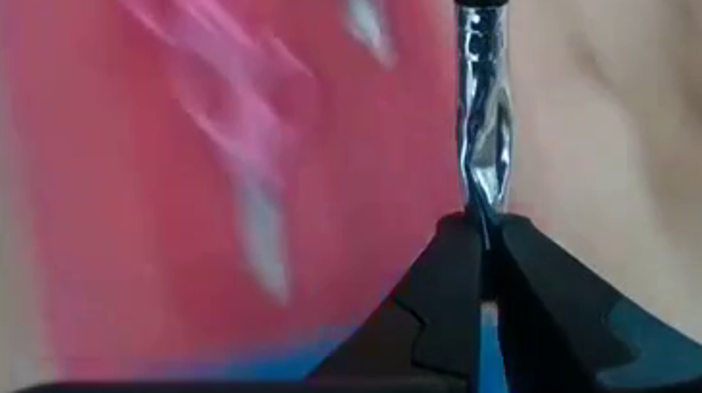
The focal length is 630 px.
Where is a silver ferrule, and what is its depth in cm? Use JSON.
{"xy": [486, 122], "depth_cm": 9.8}
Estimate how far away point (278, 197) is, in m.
0.290
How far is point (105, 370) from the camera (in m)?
0.304
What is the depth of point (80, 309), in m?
0.311
